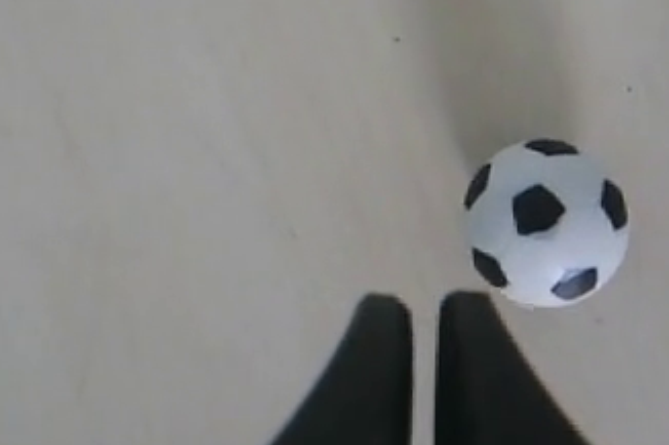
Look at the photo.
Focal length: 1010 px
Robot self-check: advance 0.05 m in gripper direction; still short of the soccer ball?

Yes

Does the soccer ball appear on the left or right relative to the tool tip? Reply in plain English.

Looks like right.

